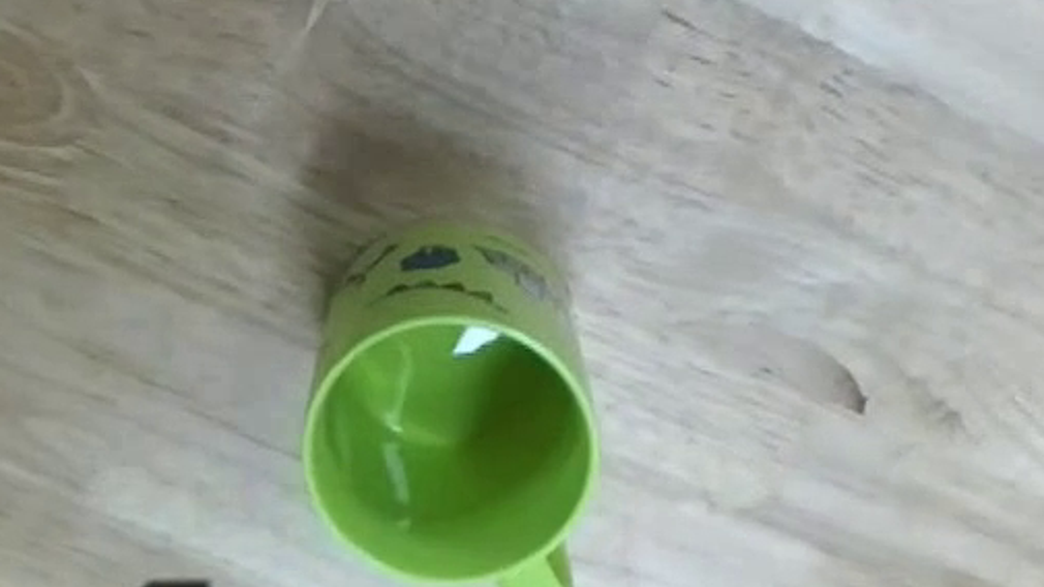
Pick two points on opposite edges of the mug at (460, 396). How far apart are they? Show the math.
Physical size ≈ 10.9 cm
Endpoints: (424, 581), (493, 232)
Size in pixels = √((493 - 424)² + (581 - 232)²) = 356 px
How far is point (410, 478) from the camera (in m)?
0.50
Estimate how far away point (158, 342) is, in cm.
52.3
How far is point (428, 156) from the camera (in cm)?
48.9
